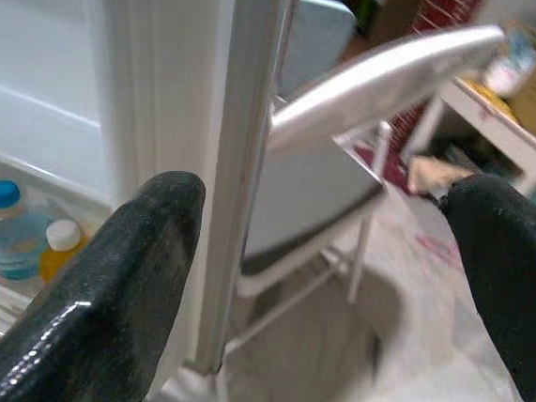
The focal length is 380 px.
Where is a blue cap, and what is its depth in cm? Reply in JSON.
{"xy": [8, 192], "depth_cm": 39.3}
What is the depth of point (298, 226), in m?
0.597
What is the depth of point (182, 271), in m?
0.084
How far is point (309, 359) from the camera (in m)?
0.841
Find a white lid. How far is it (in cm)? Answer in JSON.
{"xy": [63, 233], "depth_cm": 38.6}
